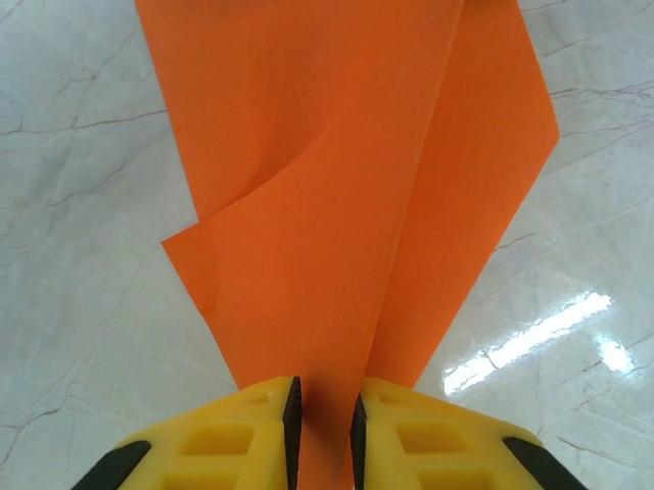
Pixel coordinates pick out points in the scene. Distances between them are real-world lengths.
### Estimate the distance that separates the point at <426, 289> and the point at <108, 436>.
9.3 cm

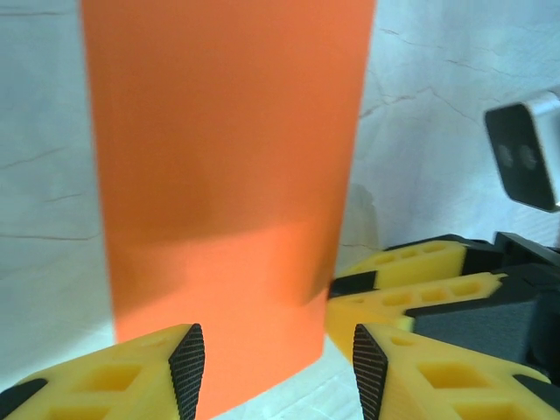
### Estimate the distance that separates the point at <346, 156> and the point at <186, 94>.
7.2 cm

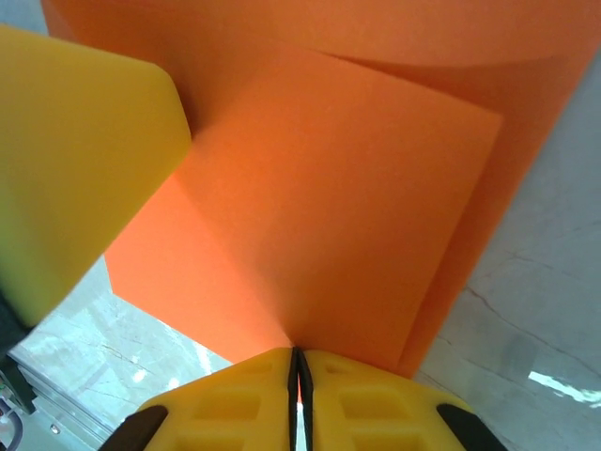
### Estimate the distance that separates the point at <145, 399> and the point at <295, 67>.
17.1 cm

